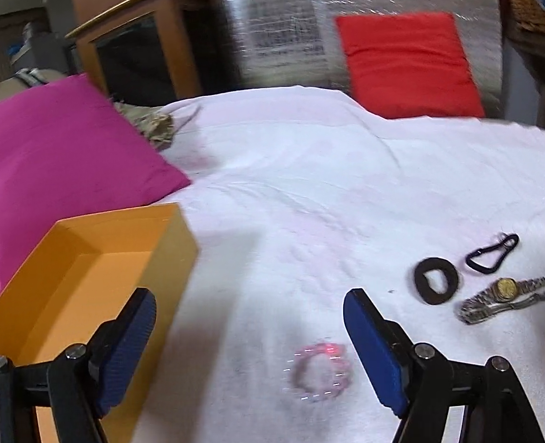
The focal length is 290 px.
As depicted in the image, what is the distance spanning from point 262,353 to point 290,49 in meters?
0.958

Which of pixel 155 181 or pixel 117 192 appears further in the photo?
pixel 155 181

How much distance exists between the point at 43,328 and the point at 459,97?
987mm

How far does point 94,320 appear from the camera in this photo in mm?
239

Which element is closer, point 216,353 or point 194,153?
point 216,353

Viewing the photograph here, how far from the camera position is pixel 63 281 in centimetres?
29.6

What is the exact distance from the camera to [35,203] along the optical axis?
0.993ft

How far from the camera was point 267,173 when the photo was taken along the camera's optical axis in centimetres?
45.2

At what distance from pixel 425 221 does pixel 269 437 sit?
25.2 cm

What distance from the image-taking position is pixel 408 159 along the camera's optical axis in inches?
16.09

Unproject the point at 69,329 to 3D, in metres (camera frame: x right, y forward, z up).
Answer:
(-0.208, 0.233, -0.115)

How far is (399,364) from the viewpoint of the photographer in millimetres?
70

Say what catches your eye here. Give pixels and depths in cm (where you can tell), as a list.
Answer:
- pink pillow (43, 160): 32.4 cm
- orange box (90, 283): 28.5 cm
- black ring (435, 279)
- watch (504, 298)
- white cloth (342, 184): 37.7 cm
- black clip (490, 252): 22.5 cm

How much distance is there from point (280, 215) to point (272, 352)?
0.566 ft

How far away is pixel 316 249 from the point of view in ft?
0.925

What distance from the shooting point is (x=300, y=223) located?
12.47 inches

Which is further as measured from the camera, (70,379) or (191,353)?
(191,353)

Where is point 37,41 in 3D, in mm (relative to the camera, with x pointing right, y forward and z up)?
(-3058, 2343, 2420)
